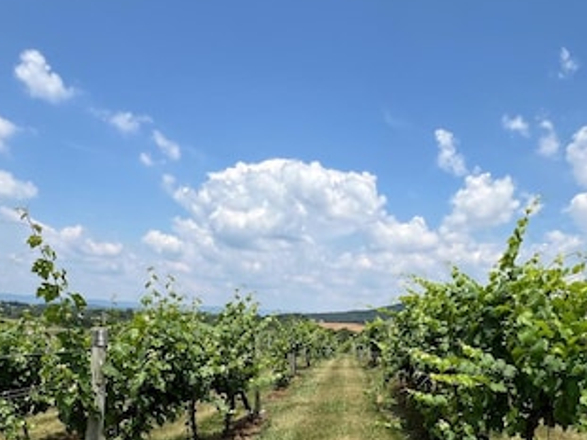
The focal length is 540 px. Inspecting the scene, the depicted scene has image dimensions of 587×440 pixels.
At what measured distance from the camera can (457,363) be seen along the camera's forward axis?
19.4 ft

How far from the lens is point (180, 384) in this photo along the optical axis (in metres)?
8.35

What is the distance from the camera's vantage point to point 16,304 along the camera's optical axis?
9.62 m

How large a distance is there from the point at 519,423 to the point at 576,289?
5.03 ft

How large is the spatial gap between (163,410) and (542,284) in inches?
225

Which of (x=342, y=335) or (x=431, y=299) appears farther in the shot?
(x=342, y=335)

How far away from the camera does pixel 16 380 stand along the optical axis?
1221cm

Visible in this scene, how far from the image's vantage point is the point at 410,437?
11393 mm

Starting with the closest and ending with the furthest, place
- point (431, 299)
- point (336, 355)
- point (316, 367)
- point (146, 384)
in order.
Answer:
point (146, 384), point (431, 299), point (316, 367), point (336, 355)

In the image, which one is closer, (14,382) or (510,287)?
(510,287)

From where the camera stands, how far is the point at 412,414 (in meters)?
13.7

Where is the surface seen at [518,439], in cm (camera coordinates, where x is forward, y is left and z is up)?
(1140, -510, -500)

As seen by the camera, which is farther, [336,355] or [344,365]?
[336,355]

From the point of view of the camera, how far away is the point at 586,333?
4583 mm

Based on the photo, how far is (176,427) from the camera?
14333 mm

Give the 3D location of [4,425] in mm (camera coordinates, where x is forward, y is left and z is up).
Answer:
(9827, 5496, -3984)

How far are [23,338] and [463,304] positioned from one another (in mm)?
9688

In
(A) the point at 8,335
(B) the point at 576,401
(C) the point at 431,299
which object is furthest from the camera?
(A) the point at 8,335

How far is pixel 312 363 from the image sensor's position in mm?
39707

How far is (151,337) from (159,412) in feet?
3.91

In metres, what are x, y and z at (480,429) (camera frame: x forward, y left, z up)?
(6.02, -2.23, -2.52)

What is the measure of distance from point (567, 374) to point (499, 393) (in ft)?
3.63

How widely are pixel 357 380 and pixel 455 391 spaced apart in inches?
778
